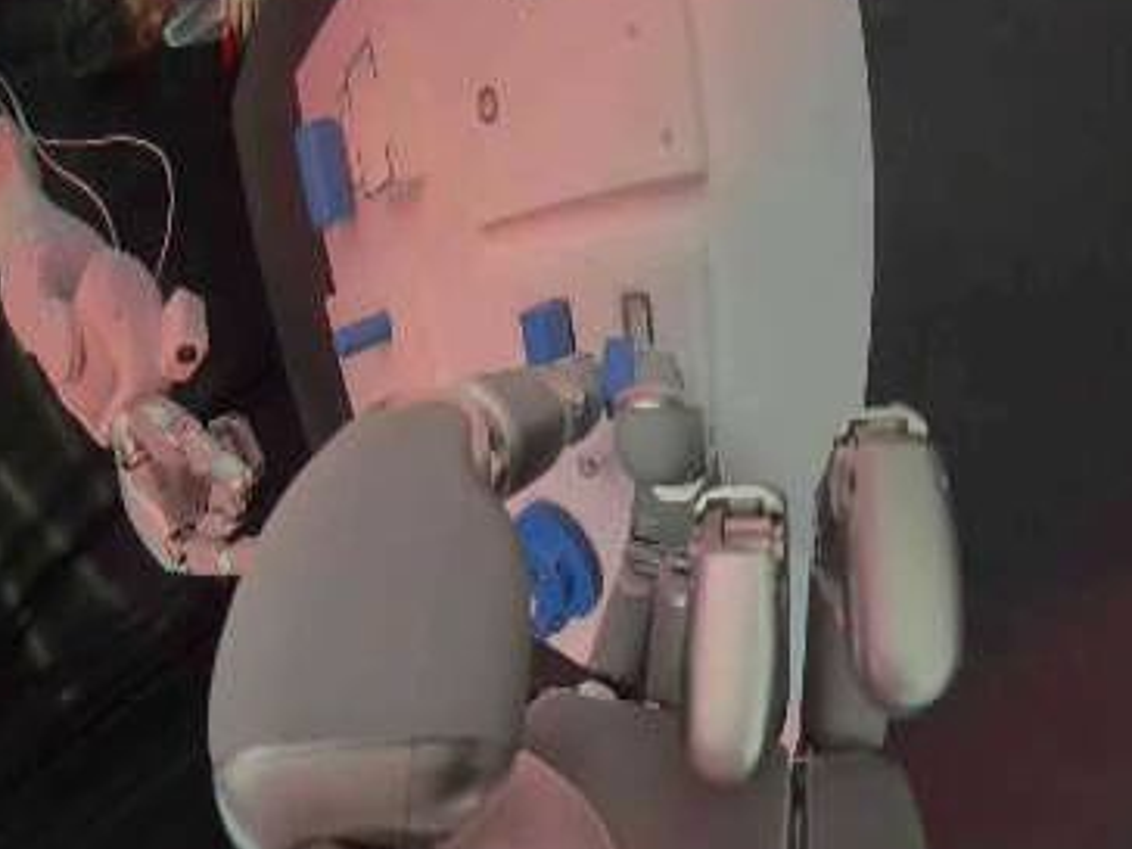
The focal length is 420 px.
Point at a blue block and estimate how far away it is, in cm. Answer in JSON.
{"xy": [318, 141], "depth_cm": 22.6}
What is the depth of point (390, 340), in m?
0.25
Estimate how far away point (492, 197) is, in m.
0.17
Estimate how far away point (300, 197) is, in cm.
33.0
